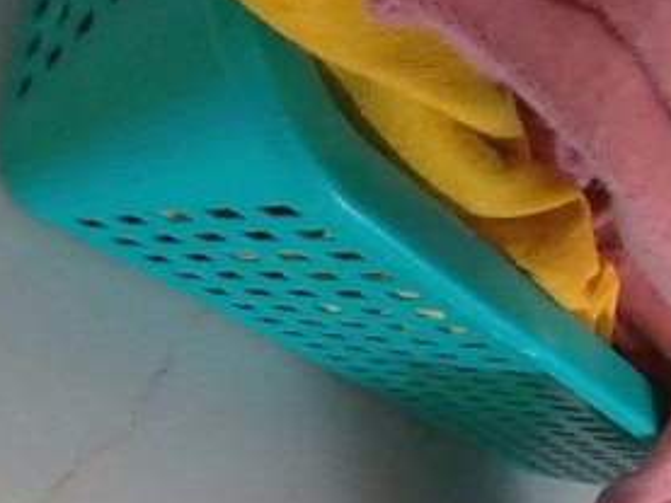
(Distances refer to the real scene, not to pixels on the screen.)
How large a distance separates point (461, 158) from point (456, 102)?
0.018 metres

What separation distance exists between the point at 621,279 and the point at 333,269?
6.4 cm

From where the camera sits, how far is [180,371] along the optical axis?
0.808ft

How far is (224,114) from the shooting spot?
0.458 feet

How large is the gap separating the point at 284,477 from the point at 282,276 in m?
0.094

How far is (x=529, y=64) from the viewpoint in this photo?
0.104 meters

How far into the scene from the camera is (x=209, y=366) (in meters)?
0.256

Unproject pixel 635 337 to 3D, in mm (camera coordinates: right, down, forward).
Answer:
(65, 19, 217)

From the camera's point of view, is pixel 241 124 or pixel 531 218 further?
pixel 531 218

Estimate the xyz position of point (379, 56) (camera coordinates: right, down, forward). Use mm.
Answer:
(5, -24, 122)

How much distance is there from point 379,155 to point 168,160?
38mm

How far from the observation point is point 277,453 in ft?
0.893

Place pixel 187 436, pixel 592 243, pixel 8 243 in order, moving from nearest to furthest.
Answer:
pixel 592 243 → pixel 8 243 → pixel 187 436

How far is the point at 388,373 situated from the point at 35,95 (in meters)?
0.126

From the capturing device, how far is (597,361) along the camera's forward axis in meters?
0.195

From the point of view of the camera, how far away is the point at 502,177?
0.156 m

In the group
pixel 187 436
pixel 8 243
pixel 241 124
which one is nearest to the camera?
pixel 241 124

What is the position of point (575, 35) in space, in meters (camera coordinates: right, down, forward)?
(0.024, -0.022, 0.104)

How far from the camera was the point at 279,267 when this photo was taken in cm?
19.2

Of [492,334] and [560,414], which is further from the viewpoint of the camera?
[560,414]

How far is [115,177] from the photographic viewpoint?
0.175m

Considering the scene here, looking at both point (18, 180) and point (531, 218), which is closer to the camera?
point (531, 218)

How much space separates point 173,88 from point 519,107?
52 mm
